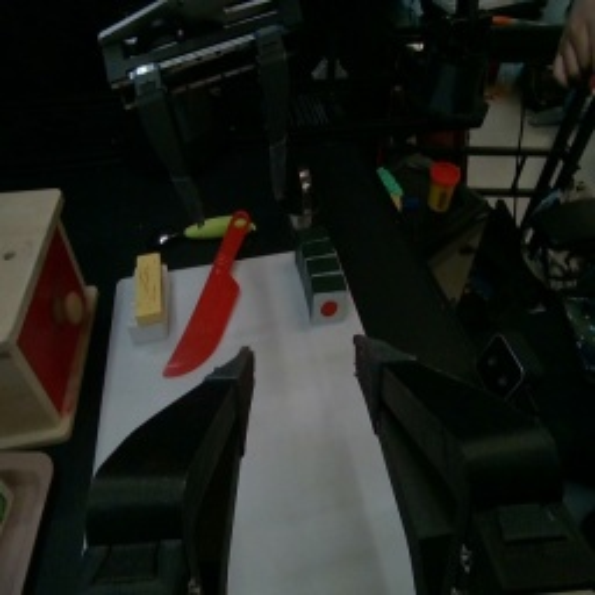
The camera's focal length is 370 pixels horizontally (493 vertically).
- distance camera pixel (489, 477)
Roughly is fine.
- About 71 mm.
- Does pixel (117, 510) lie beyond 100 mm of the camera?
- no
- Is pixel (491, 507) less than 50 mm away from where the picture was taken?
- no
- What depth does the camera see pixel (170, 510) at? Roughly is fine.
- The depth is 69 mm.
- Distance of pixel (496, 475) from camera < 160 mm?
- yes
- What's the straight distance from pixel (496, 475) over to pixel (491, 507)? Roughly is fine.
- It comes to 5 mm.
